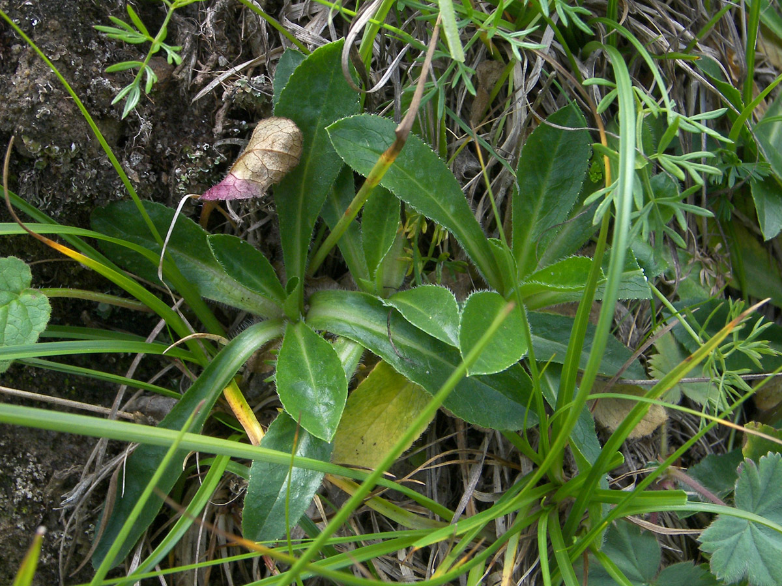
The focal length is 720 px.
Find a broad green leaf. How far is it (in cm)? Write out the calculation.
Location: (319, 157)
Edge pixels: (290, 277), (326, 45)
Size in the image = √((326 − 290)² + (277 − 45)²) = 235 px
Physical size ≈ 6.0 cm
Distance from the camera = focal length × physical size ÷ size in the image = 720 × 6.0 ÷ 235 = 18.4 cm
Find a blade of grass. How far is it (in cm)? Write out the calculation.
Location: (380, 164)
Edge pixels: (309, 275), (438, 21)
Size in the image = √((438 − 309)² + (275 − 21)²) = 285 px
Physical size ≈ 6.2 cm
Distance from the camera = focal length × physical size ÷ size in the image = 720 × 6.2 ÷ 285 = 15.7 cm
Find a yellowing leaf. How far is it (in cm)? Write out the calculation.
Location: (376, 417)
Edge pixels: (343, 463), (405, 378)
Size in the image = √((405 − 343)² + (463 − 378)²) = 105 px
Physical size ≈ 2.6 cm
Distance from the camera = focal length × physical size ÷ size in the image = 720 × 2.6 ÷ 105 = 17.8 cm
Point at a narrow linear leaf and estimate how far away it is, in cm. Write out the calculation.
Location: (174, 421)
Edge pixels: (92, 562), (270, 320)
Size in the image = √((270 − 92)² + (562 − 320)²) = 300 px
Physical size ≈ 7.2 cm
Distance from the camera = focal length × physical size ÷ size in the image = 720 × 7.2 ÷ 300 = 17.3 cm
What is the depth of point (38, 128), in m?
0.174
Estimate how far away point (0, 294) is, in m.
0.164
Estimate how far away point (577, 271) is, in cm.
16.7
